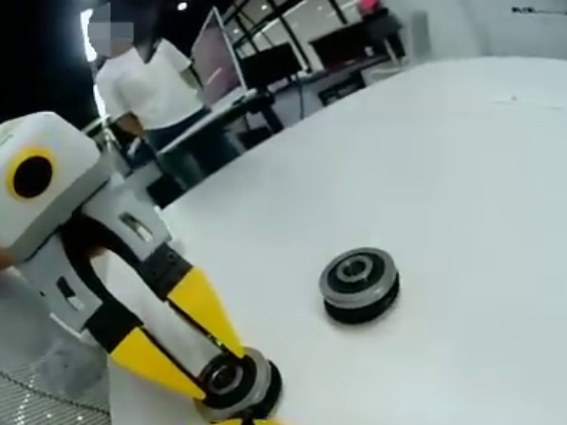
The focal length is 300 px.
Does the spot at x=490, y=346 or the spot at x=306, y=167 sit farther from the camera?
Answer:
spot at x=306, y=167
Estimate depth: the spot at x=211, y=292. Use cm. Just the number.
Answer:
13.7
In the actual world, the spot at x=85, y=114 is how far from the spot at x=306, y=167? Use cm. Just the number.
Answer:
473.9
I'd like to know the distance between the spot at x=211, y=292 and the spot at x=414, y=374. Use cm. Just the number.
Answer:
10.1
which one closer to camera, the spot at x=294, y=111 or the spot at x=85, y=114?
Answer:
spot at x=294, y=111
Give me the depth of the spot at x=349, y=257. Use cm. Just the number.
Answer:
16.5
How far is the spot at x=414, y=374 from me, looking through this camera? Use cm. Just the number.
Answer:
10.8
